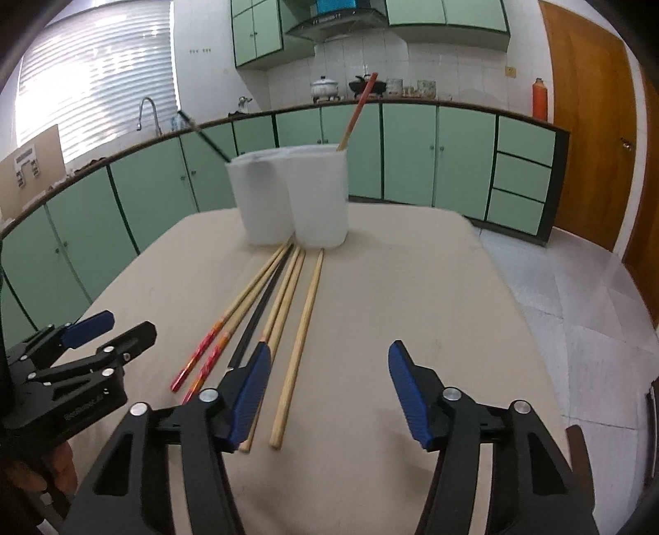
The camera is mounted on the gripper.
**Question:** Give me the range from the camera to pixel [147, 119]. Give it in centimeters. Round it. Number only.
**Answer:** 124

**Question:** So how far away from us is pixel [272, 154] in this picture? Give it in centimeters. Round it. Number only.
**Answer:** 31

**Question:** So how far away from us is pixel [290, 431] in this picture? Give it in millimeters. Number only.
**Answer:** 140

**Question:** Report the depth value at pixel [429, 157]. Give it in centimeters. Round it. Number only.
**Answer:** 135

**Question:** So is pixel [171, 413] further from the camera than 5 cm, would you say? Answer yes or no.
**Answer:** Yes.

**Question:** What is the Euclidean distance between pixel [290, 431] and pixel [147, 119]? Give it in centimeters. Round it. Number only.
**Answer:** 219

